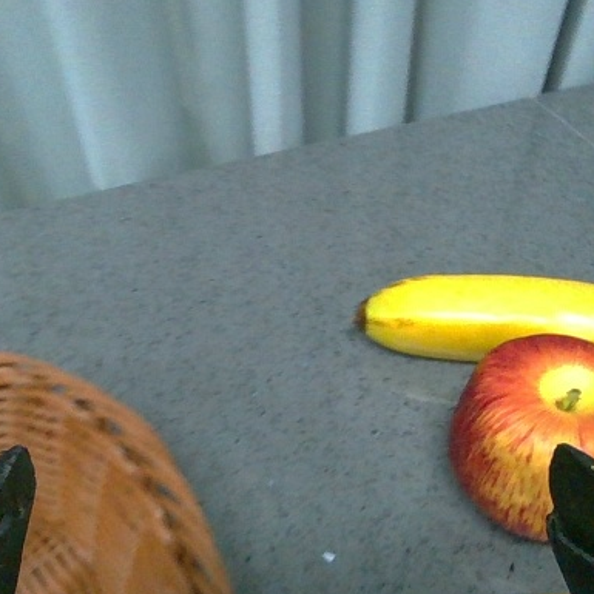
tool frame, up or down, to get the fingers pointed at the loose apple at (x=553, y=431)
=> down
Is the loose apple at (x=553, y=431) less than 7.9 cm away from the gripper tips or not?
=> no
